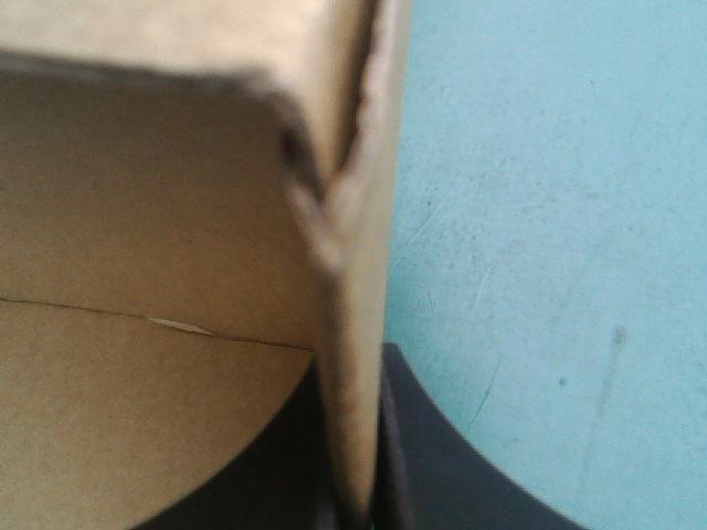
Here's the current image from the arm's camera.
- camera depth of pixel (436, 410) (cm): 8.9
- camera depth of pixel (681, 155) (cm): 30.0
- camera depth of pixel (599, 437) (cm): 26.9
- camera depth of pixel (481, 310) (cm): 28.9
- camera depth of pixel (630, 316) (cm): 28.1
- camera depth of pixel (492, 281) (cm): 29.3
